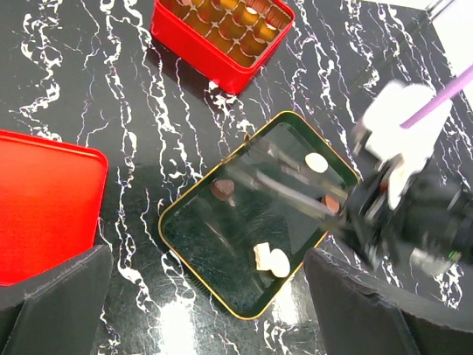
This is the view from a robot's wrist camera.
[request] Sideways bump of the red lid with the gripper: leading edge is left or right, camera view?
[reply] left
[request] If the photo were flipped vertically, which side would the red lid be on, left or right?
[reply] left
